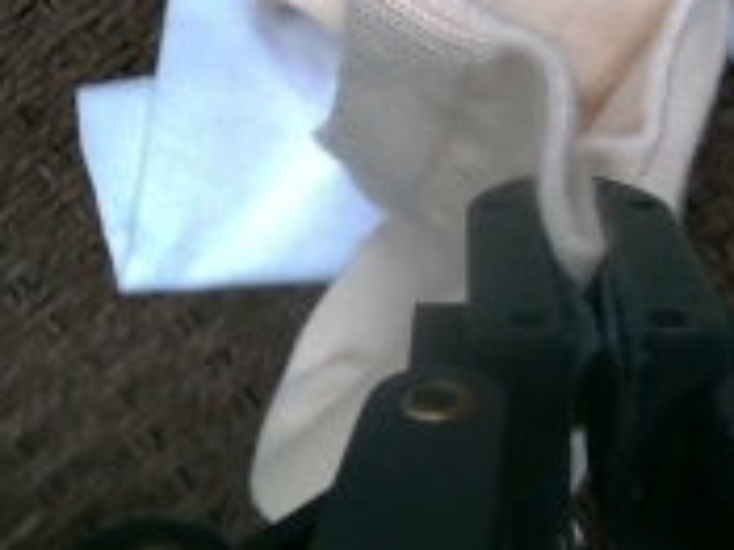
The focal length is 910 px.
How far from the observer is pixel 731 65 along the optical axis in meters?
0.23

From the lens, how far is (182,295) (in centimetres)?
22.9

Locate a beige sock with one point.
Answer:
(538,27)

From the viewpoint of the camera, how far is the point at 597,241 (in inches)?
3.98

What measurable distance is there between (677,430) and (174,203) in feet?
0.51

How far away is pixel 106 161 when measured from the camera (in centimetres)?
21.3

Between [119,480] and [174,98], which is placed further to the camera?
[119,480]

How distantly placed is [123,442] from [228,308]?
0.135 feet

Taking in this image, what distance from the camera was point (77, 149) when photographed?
224 millimetres

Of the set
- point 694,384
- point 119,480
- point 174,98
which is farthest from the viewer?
point 119,480

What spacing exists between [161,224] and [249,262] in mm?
22

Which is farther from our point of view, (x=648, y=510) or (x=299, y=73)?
(x=299, y=73)

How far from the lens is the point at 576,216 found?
10.5 centimetres

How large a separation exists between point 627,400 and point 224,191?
148 millimetres

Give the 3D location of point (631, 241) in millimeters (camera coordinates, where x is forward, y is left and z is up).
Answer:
(94, -28, 4)

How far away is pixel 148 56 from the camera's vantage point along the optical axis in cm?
22.3

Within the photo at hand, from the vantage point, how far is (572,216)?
104 millimetres

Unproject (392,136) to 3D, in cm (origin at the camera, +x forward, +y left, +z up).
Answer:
(15.0, -0.5, 2.3)
